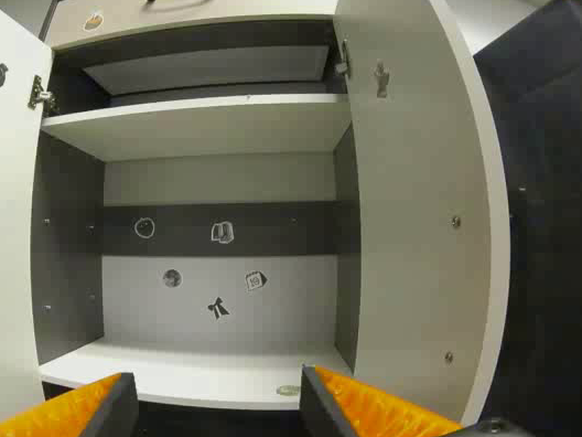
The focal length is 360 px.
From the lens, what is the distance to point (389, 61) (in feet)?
1.011

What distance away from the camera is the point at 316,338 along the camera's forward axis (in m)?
0.674

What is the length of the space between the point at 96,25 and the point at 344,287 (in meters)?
0.686

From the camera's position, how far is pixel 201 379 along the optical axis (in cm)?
47.2

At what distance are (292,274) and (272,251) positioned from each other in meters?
0.065

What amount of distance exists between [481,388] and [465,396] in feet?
0.037

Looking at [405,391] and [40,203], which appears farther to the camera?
[40,203]

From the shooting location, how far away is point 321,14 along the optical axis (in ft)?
1.567

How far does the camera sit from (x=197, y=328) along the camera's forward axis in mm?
664

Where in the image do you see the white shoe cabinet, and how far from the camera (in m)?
[198,126], 0.546 m

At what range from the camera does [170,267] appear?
677mm

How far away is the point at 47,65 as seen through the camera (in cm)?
43.6

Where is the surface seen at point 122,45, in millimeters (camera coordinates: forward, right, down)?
(492, -274, -346)

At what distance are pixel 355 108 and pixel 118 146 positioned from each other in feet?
1.465

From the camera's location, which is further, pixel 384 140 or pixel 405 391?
pixel 384 140

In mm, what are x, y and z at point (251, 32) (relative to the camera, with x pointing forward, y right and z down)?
(514, -49, -353)

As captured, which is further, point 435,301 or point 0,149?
point 0,149

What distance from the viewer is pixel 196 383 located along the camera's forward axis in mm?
451
